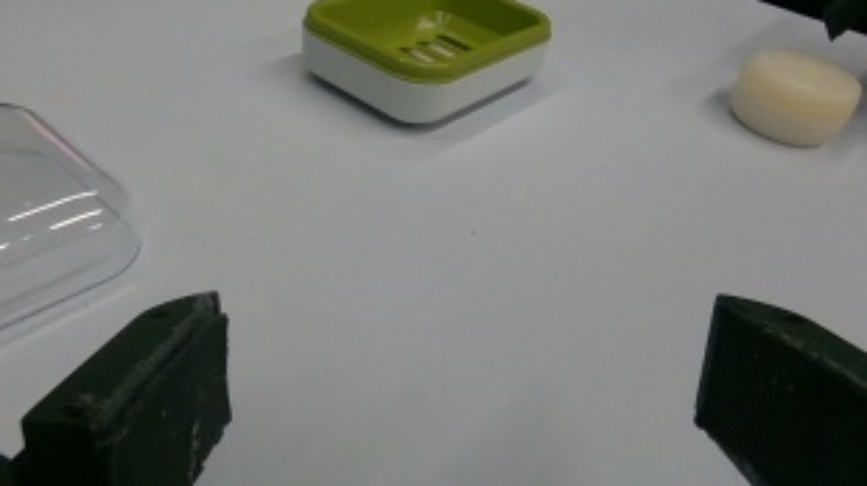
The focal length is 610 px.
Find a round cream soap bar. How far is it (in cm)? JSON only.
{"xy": [795, 96], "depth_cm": 35.4}
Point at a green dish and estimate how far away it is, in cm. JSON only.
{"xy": [426, 26], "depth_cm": 38.5}
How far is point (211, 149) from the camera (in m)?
0.280
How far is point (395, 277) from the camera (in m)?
0.238
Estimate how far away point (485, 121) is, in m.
0.336
